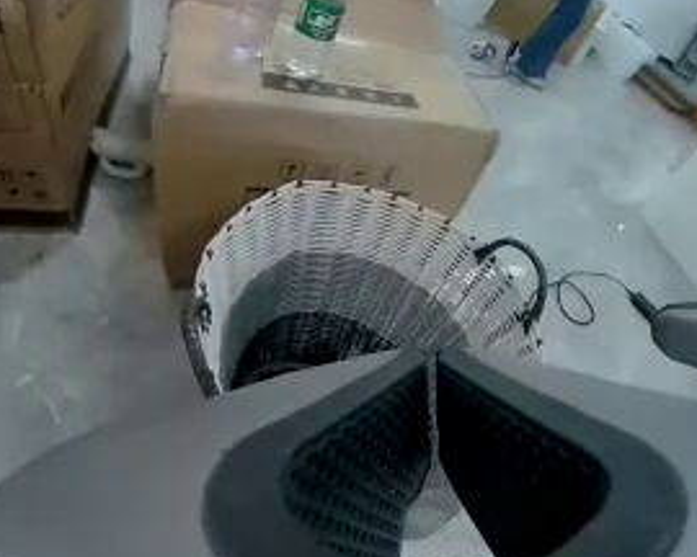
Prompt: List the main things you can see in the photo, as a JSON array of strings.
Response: ["woven basket", "cardboard boxes", "bottle with a green label", "gripper jaws", "cable", "person's leg", "floor"]

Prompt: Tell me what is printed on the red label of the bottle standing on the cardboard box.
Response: The bottle's label is green, not red.

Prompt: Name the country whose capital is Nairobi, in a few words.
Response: Kenya

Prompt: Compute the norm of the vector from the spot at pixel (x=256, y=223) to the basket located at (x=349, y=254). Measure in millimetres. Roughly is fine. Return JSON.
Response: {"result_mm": 172}

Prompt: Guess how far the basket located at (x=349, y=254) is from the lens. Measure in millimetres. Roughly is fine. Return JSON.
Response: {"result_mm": 590}

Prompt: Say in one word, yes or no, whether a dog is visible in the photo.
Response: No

